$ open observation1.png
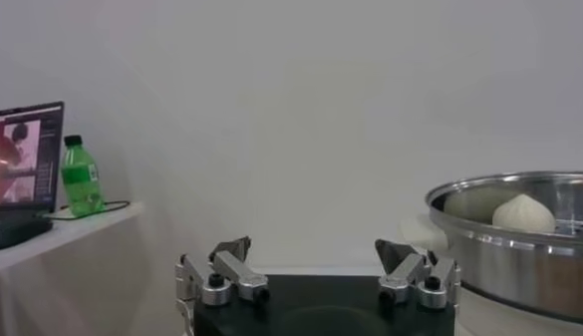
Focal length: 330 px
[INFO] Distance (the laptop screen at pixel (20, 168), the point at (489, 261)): 964 mm
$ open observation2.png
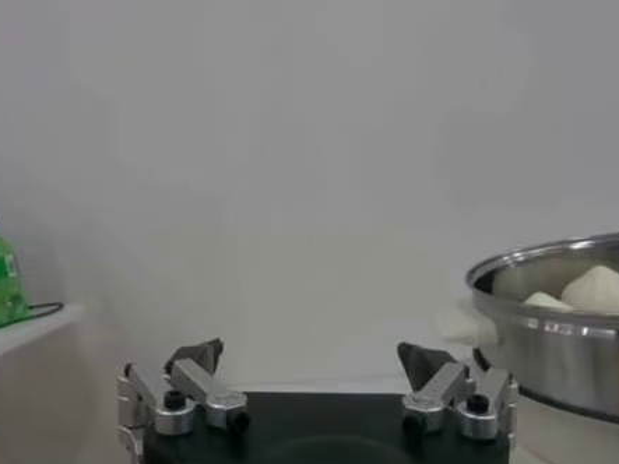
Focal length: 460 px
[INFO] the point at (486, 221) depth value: 712 mm
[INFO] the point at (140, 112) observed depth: 797 mm
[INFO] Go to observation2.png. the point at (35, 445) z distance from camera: 975 mm
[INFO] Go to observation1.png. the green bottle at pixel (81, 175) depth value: 688 mm
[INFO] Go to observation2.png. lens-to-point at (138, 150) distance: 809 mm
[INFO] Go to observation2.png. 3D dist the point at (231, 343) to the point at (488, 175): 520 mm
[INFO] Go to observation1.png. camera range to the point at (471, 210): 472 mm
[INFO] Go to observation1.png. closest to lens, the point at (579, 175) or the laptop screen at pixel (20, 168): the point at (579, 175)
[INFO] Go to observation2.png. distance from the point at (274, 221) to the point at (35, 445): 752 mm
